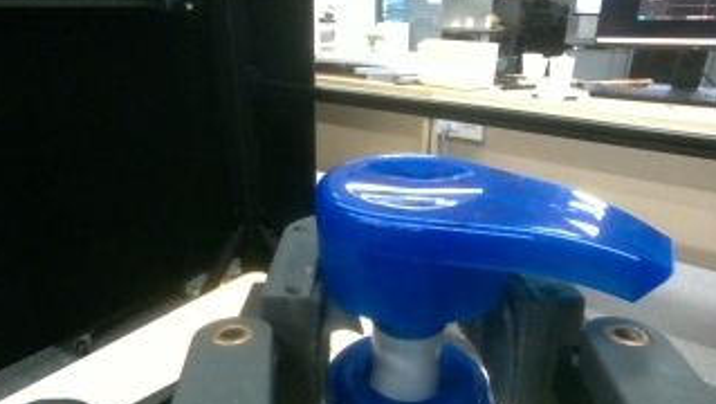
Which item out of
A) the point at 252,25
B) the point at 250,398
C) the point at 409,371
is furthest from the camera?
the point at 252,25

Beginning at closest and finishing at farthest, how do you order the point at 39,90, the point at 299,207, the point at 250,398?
the point at 250,398
the point at 39,90
the point at 299,207

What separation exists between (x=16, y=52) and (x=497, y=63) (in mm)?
1502

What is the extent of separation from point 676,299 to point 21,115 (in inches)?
85.40

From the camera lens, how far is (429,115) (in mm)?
1205

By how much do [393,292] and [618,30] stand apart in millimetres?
1908

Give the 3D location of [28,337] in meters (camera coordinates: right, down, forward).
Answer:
(-0.882, 0.363, 1.268)

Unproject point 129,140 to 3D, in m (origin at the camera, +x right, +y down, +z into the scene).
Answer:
(-0.638, -0.171, 1.354)

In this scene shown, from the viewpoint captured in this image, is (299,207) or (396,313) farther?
(299,207)

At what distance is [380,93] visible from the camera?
1.313 metres

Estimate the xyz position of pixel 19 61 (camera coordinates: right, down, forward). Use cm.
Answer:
(-77.8, -32.2, 111.5)

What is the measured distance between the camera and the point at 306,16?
4.354ft

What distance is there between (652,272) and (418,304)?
3.2cm

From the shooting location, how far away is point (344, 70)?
198.5 cm

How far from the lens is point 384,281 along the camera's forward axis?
0.072 metres

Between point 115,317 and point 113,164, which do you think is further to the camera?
point 115,317

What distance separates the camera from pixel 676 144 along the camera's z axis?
926mm

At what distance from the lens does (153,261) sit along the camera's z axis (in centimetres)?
150.5

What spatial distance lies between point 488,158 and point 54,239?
1.325 metres

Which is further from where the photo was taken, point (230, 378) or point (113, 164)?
point (113, 164)

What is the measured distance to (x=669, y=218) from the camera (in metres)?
1.393

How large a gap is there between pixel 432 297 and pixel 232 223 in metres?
1.660

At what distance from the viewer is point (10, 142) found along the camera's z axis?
1133 mm
